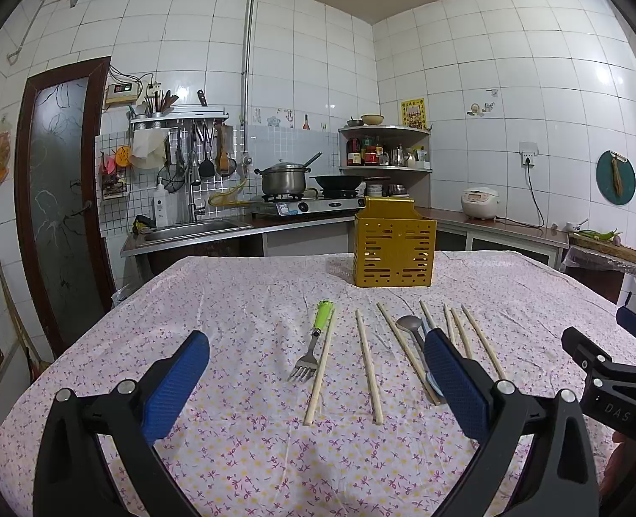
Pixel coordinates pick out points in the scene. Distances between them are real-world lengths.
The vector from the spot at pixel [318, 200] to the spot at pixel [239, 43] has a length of 1.303 m.
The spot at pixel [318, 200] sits 1.380 m from the camera.
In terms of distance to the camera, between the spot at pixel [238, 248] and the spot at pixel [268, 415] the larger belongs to the spot at pixel [238, 248].
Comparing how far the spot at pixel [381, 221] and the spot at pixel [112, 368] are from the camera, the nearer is the spot at pixel [112, 368].
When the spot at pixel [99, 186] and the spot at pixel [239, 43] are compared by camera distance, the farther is the spot at pixel [239, 43].
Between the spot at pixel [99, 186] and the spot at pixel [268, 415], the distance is 1.555 m.
